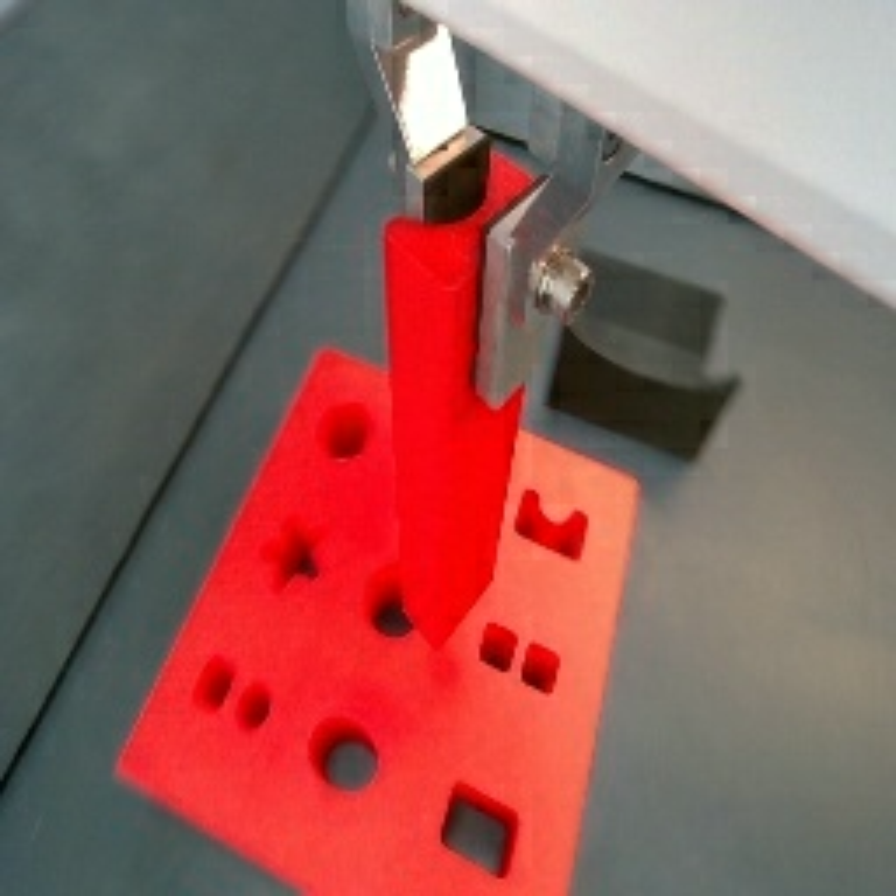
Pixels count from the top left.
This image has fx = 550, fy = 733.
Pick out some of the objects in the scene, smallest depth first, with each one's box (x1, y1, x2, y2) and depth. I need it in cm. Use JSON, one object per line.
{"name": "red board with holes", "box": [119, 354, 637, 896], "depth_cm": 29.1}
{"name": "black plastic part", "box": [550, 256, 738, 458], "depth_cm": 44.8}

